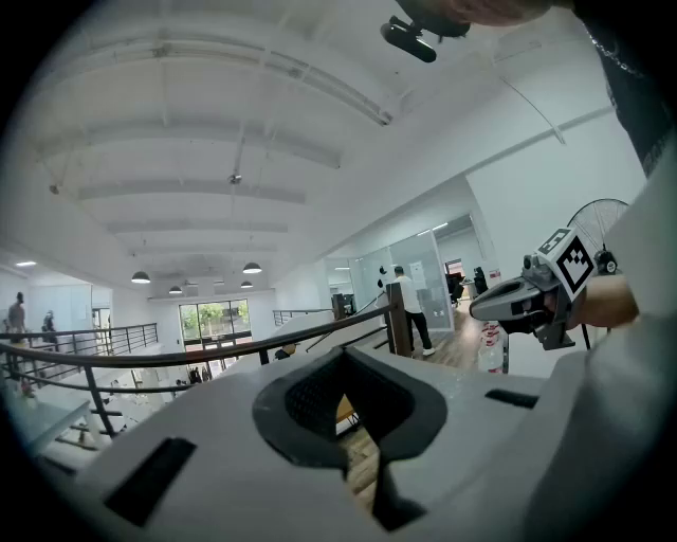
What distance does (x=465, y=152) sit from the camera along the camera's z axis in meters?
1.157

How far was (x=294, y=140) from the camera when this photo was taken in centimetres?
219.2

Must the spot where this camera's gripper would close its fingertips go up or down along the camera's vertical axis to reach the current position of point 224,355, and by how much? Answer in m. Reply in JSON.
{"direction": "down", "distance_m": 0.531}

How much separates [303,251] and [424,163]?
3.433 m

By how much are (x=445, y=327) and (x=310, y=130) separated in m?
4.789

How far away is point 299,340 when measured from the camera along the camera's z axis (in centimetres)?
120.2

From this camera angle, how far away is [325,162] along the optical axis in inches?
103.16

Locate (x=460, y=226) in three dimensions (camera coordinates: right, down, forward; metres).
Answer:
(4.904, -1.775, 5.488)

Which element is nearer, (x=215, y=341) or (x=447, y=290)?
(x=447, y=290)

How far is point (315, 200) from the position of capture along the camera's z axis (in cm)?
360.5

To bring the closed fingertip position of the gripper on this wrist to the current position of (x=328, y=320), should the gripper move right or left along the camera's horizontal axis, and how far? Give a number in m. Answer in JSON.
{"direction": "left", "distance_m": 0.239}

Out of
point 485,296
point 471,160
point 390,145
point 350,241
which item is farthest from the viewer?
point 350,241

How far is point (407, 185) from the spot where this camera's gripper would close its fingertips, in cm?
218.0

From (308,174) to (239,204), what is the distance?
6.477ft

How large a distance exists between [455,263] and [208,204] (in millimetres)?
9094

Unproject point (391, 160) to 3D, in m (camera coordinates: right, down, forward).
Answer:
(0.720, -1.522, 1.915)

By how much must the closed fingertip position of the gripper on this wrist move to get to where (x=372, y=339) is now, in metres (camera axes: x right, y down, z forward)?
(0.403, 0.823, 1.779)

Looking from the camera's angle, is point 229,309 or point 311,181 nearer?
point 311,181

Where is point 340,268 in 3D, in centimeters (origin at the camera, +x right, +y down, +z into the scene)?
(0.0, -4.1, 547.6)

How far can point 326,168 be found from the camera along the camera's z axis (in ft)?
9.967

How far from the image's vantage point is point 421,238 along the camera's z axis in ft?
12.183

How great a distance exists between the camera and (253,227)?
4.539 m

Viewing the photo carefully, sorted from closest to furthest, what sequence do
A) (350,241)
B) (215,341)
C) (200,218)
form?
1. (350,241)
2. (200,218)
3. (215,341)

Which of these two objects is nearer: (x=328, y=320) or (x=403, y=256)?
(x=328, y=320)

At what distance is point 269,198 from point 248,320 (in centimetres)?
589.6

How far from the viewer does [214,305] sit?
6023 millimetres

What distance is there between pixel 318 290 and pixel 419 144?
3.754 meters
